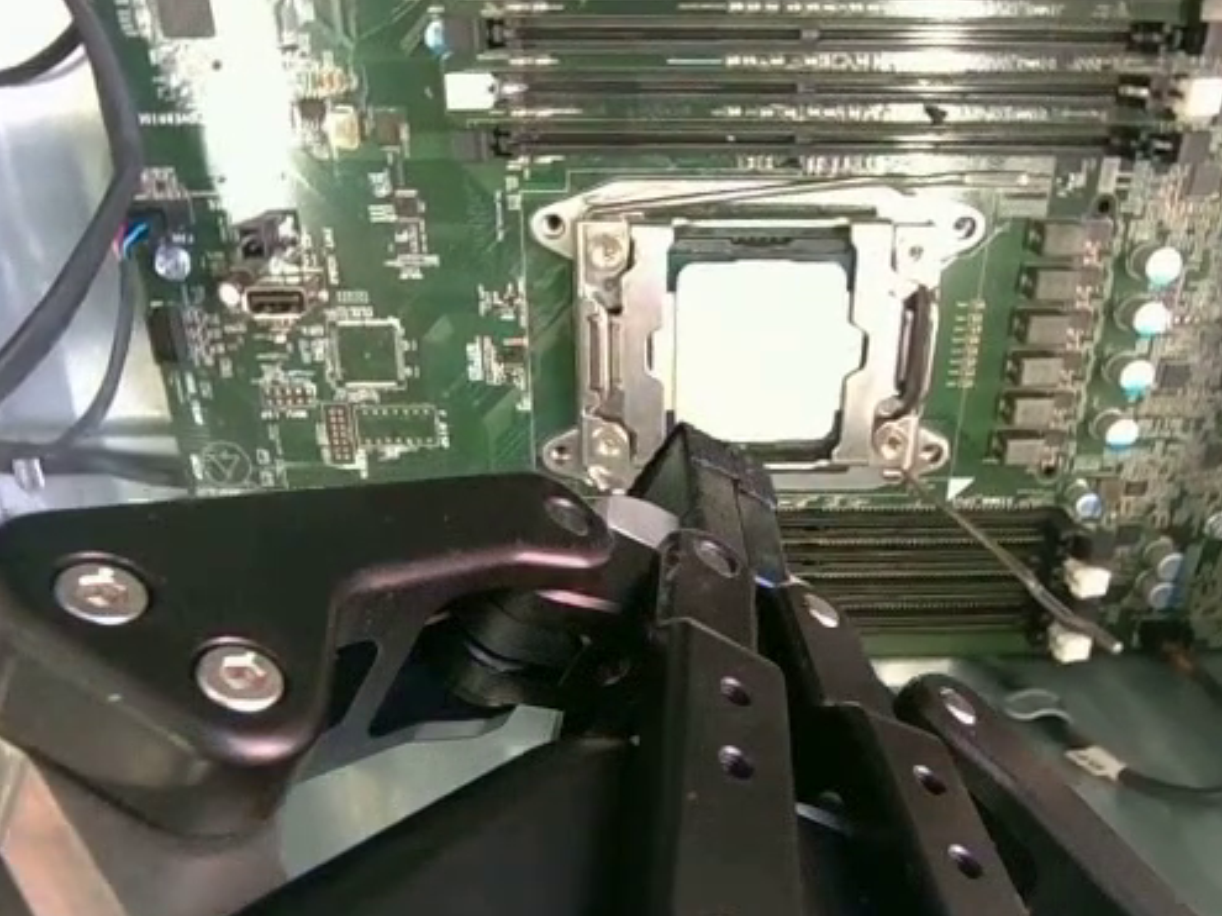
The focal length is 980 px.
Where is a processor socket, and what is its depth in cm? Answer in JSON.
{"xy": [754, 312], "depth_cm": 22.7}
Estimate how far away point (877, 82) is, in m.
0.210
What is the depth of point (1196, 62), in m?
0.196
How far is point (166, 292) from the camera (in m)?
0.231
